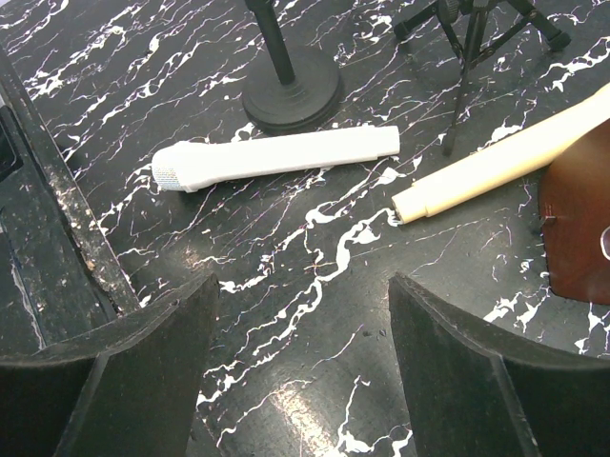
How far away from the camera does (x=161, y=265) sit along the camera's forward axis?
0.361 meters

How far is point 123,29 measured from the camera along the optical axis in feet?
1.689

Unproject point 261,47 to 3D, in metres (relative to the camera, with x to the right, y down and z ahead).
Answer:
(-0.052, -0.220, 0.441)

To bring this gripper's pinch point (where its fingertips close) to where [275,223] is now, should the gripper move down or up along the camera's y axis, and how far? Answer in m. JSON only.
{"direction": "up", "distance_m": 0.028}

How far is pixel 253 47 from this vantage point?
17.53 inches

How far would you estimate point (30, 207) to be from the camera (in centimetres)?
43.3

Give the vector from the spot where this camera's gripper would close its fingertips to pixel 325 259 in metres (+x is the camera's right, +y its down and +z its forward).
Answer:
(0.019, 0.004, 0.177)

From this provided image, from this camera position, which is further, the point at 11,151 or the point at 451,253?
the point at 11,151

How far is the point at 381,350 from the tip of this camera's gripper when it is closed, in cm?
16.8

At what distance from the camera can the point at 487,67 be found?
36.3cm

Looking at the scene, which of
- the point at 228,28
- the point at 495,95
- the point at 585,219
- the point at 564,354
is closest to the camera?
the point at 564,354

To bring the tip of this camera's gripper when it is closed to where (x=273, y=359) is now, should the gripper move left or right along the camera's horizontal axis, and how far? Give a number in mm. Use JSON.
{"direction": "left", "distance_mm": 25}

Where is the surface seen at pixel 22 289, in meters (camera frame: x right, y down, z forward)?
(-0.296, 0.060, 0.387)

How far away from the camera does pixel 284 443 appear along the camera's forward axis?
28.0 centimetres

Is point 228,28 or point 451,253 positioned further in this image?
point 228,28

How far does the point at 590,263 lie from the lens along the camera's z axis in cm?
23.3

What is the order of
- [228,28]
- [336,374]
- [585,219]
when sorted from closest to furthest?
[585,219], [336,374], [228,28]

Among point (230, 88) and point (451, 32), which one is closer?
point (451, 32)

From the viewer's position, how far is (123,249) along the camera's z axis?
378 millimetres

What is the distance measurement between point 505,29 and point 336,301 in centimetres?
32.4

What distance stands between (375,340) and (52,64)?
1.875 ft

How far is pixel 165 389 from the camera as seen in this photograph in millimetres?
94

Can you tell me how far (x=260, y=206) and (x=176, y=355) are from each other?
0.872ft

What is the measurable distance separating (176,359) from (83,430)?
0.040 metres

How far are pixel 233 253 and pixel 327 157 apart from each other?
12.4cm

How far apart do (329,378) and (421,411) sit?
193 mm

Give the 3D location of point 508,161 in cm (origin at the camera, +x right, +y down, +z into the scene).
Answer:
(15.8, -5.5, 28.9)
